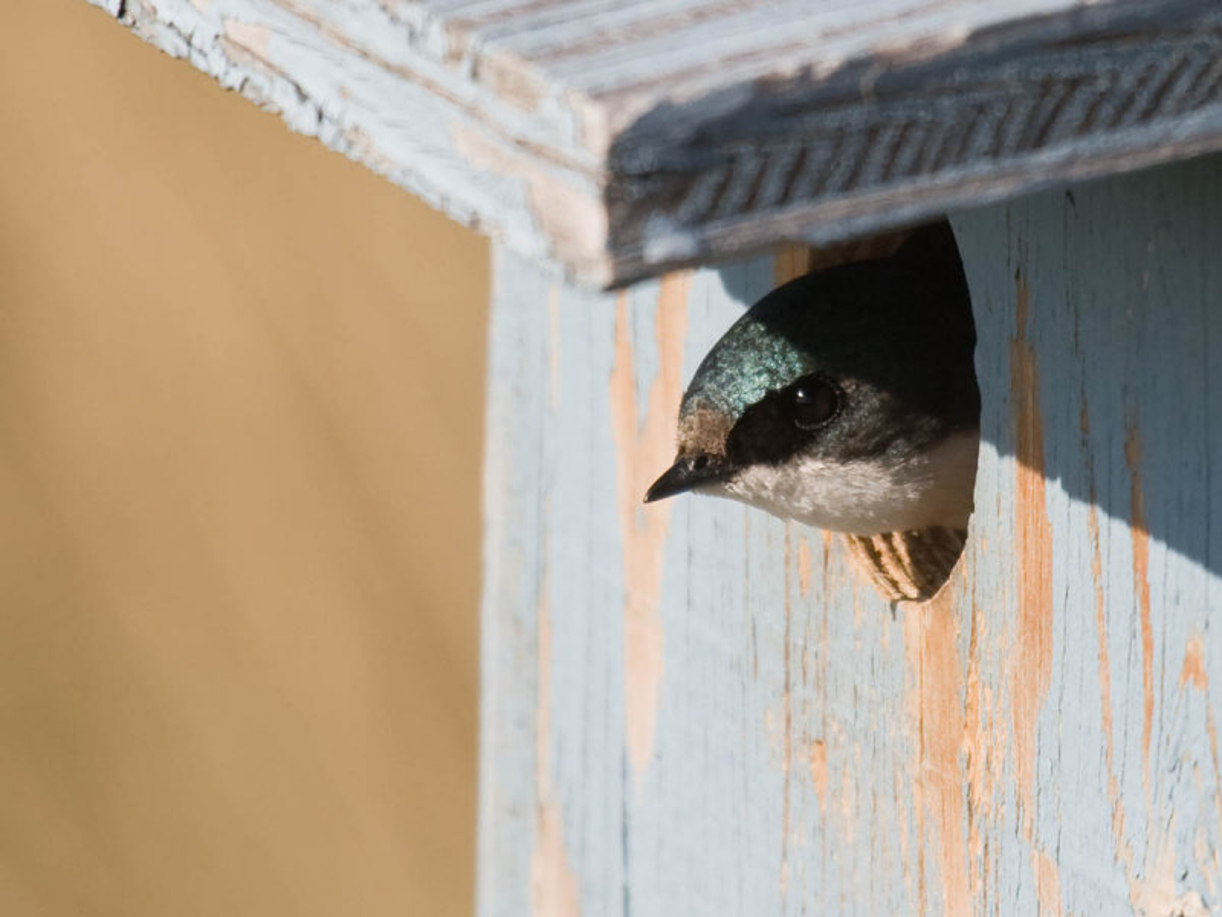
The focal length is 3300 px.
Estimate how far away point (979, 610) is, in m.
0.29
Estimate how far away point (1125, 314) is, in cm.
26.1
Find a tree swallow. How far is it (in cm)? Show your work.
Position in the image: (850, 411)
Edges: (816, 524), (914, 231)
Size in pixels = √((914 − 816)² + (524 − 231)²) = 309 px
Actual size ≈ 3.0 cm
Distance = focal length × actual size ÷ size in pixels = 3300 × 3.0 ÷ 309 = 32.0 cm
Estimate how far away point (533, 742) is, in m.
0.40
